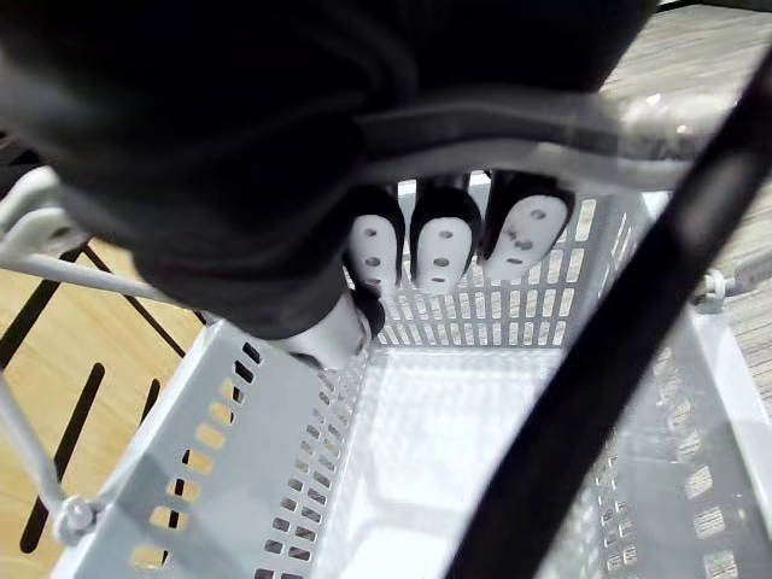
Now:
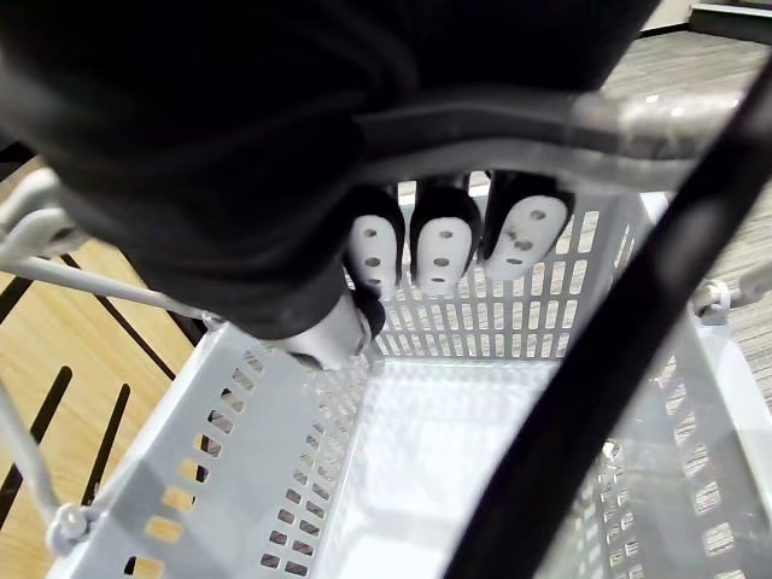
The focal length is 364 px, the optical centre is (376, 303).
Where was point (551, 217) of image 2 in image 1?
on the gripper
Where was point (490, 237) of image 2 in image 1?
on the gripper
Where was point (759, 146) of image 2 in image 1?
on the gripper
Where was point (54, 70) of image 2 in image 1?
on the gripper
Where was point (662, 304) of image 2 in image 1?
on the gripper
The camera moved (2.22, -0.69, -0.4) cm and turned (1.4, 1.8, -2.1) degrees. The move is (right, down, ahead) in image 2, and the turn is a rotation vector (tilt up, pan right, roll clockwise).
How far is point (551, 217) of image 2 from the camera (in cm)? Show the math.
Match in image 1: it moves with the camera, so can't triangulate
Estimated depth ≈ 8.3 cm
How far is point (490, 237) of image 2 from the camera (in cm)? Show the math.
Match in image 1: it moves with the camera, so can't triangulate
Estimated depth ≈ 9.7 cm
